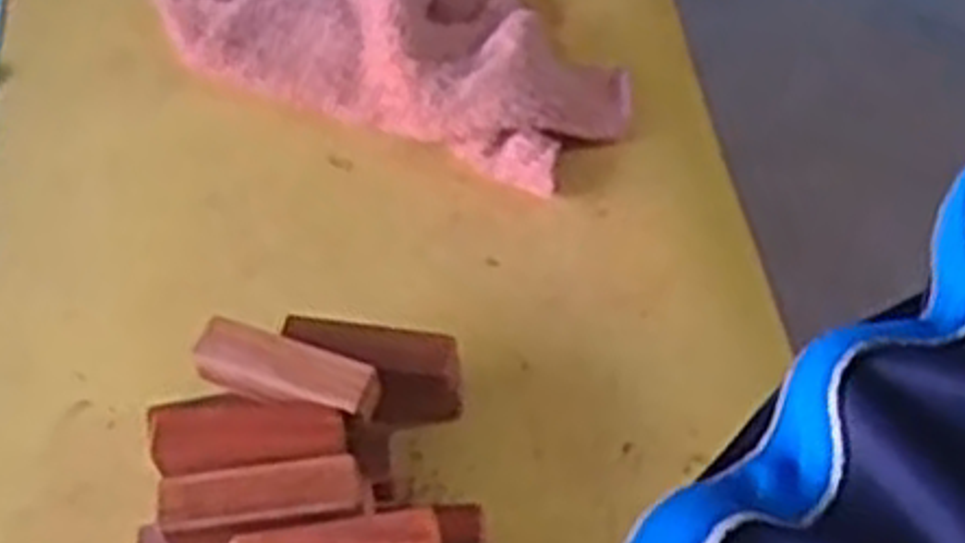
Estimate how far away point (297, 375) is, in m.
0.601
